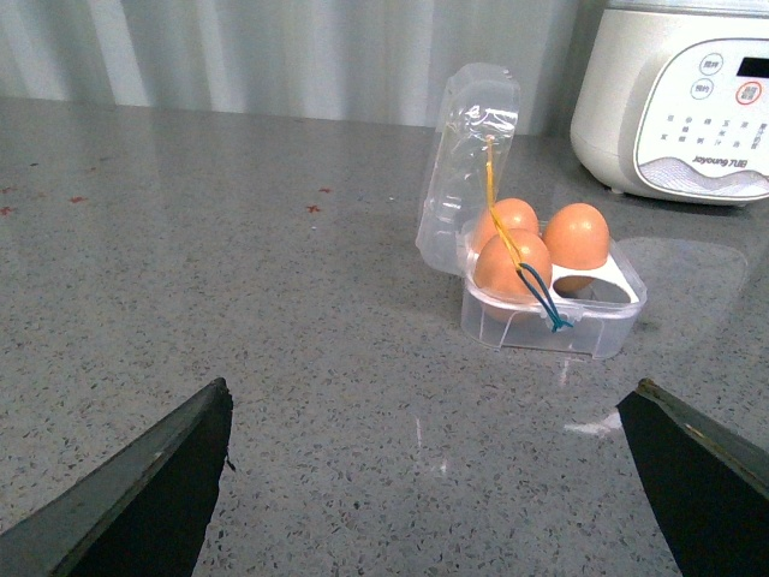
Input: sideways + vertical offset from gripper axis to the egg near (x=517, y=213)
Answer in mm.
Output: Shift 72 millimetres to the right and 32 millimetres down.
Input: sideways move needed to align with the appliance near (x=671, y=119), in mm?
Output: Just about 245 millimetres to the right.
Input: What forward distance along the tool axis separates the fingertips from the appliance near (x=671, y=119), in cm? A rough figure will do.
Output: 36 centimetres ahead.
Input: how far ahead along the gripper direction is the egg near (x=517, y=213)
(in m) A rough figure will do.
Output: About 0.20 metres, forward only.
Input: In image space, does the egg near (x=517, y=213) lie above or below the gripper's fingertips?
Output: In the photo, the egg near (x=517, y=213) is above the gripper's fingertips.
